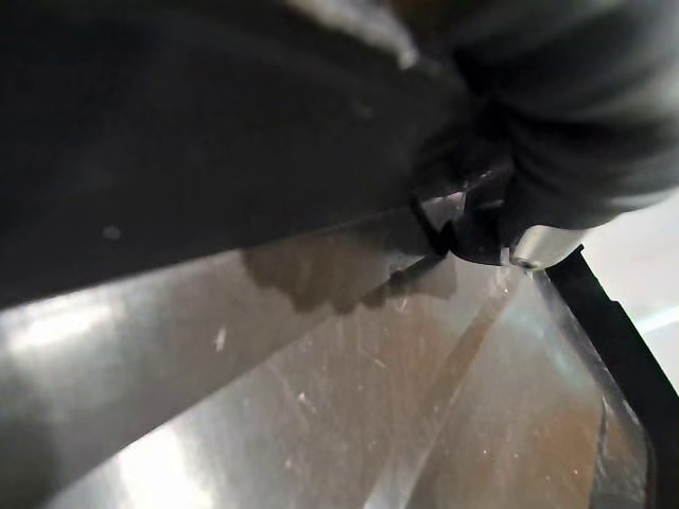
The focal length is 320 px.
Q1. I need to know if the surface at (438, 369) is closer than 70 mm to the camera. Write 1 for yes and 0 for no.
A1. 0

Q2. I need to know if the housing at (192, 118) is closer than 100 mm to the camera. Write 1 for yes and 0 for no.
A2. 1

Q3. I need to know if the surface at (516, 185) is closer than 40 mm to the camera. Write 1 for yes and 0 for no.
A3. 0

